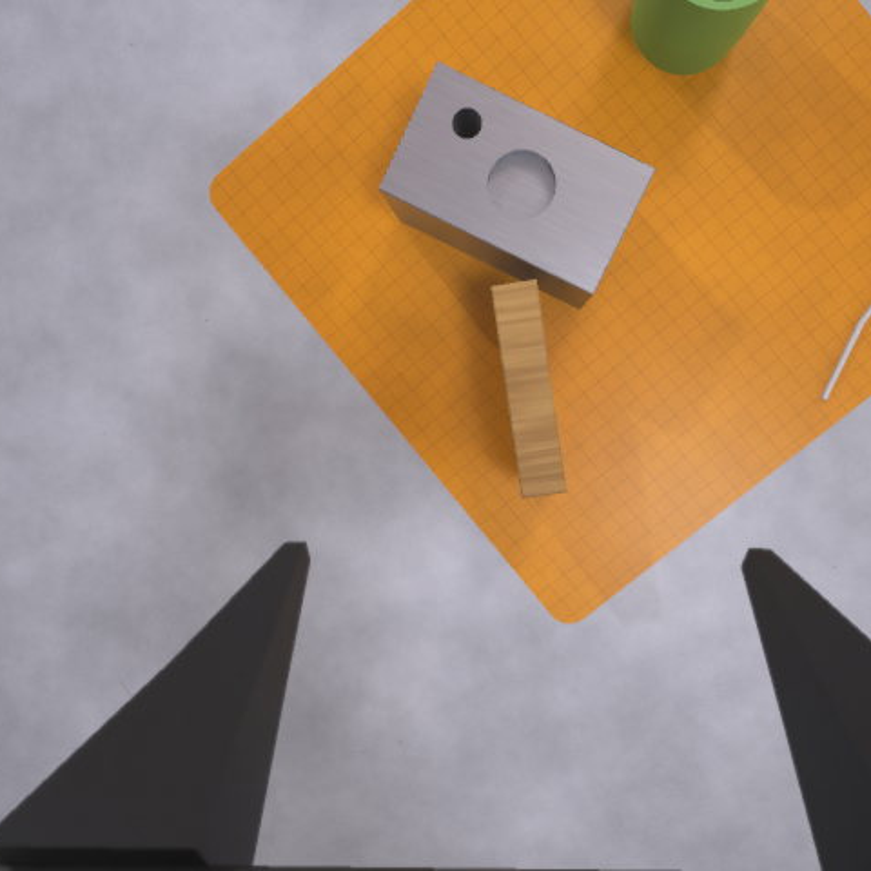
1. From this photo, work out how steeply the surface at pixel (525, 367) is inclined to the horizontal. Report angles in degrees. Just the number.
0
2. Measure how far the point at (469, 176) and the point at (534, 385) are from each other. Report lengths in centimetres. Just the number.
9.6
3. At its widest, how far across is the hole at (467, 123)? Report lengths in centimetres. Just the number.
1.3
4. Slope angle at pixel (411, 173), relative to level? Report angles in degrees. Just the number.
0
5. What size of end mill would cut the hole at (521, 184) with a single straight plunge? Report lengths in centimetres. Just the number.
3.0
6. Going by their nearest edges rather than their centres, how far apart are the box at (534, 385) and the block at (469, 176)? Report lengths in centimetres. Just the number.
0.5
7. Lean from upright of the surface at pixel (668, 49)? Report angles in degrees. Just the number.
3
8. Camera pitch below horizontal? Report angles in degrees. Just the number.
82
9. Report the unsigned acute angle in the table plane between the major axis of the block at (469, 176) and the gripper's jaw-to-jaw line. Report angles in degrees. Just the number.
25
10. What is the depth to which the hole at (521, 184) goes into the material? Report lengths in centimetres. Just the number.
0.7
